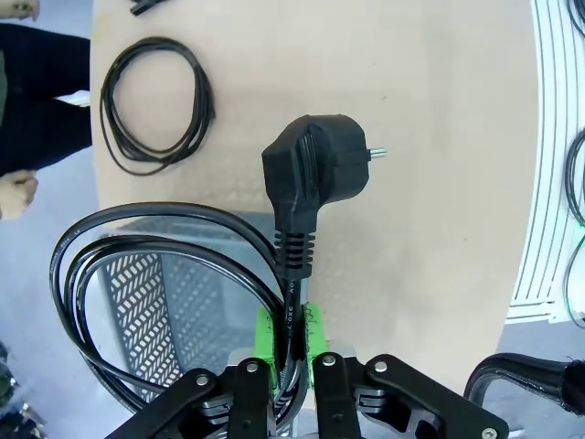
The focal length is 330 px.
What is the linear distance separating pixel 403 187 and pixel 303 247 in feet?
0.92

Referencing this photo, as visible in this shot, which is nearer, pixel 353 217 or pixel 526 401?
pixel 353 217

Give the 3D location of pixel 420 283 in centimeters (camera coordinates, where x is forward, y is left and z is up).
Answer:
(40.2, -16.7, -7.6)

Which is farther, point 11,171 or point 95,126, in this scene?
point 11,171

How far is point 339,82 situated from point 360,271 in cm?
22.8

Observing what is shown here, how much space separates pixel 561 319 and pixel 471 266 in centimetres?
42.4

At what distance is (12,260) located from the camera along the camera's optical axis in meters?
1.60

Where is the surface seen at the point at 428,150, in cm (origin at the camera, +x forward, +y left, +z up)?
(35.2, -15.7, 8.5)

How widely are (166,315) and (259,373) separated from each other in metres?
0.41

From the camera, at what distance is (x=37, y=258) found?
155.5 centimetres

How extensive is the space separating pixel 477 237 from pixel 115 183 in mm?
489

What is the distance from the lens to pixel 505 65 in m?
0.31

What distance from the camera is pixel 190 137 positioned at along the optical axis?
35.7 cm

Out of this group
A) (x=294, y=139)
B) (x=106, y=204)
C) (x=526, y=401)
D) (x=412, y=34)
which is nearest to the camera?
(x=294, y=139)

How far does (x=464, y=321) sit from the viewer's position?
0.41m

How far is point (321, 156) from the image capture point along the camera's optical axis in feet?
0.37

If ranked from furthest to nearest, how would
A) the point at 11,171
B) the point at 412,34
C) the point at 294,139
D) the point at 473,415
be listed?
the point at 11,171 > the point at 412,34 > the point at 294,139 > the point at 473,415

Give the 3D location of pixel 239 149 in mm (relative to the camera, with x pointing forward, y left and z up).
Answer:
(380, 62, 88)

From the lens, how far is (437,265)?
1.287 feet

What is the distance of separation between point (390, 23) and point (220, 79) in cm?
20.7

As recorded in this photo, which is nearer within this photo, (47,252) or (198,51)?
(198,51)

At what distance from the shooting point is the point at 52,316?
66.12 inches

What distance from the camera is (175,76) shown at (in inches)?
14.23
